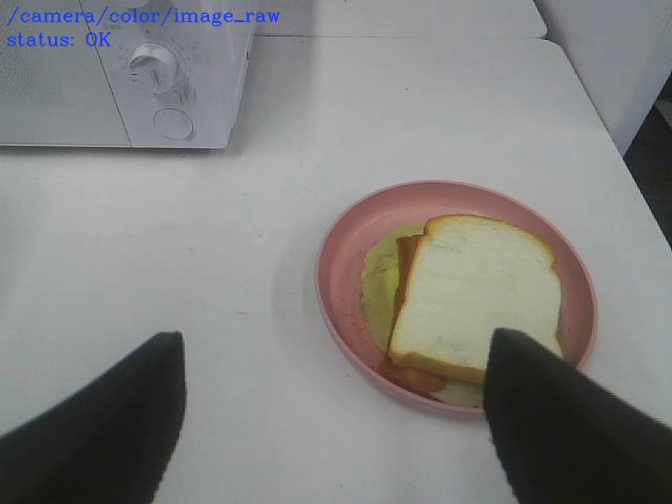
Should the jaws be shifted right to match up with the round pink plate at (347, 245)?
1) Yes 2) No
1
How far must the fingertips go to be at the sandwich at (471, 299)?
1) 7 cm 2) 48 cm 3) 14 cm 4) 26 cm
4
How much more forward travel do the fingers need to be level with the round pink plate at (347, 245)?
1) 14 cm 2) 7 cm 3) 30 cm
3
